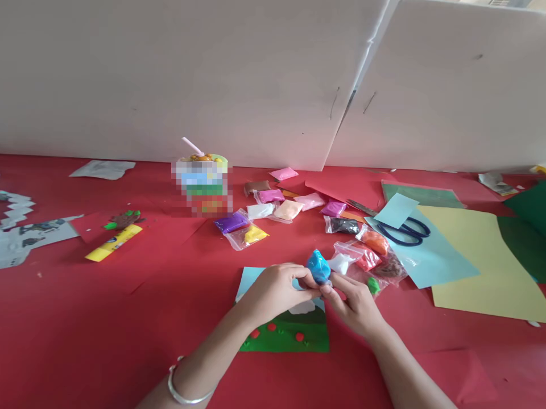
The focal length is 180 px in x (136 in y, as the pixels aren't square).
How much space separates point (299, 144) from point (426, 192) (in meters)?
0.395

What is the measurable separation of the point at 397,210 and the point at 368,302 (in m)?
0.308

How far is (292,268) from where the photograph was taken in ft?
0.808

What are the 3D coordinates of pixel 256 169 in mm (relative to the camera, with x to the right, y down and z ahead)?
(-47, -136, 549)

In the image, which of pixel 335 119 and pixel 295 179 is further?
pixel 295 179

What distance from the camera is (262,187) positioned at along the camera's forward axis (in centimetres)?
49.2

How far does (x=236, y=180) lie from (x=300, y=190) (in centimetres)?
17.7

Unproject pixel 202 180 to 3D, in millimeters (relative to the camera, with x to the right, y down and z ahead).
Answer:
(-180, -84, 501)

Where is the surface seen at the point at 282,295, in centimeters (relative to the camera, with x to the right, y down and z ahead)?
(1.2, 15.1, 22.9)

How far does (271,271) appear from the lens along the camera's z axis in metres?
0.247

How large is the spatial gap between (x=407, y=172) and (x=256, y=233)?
0.546m

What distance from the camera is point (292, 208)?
16.85 inches

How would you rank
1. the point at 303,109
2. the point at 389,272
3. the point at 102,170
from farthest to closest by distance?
the point at 102,170 > the point at 303,109 > the point at 389,272

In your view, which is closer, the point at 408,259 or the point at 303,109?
the point at 408,259

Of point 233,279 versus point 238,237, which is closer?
point 233,279

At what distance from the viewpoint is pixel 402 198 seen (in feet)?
1.505

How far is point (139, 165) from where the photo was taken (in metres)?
0.570

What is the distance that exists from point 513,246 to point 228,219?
642 millimetres

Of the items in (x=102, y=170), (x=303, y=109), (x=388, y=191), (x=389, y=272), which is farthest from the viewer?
(x=102, y=170)

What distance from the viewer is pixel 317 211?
440 mm

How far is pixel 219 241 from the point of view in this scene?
39.2 centimetres

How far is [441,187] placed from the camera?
51.4 centimetres

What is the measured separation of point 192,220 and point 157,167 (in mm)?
269
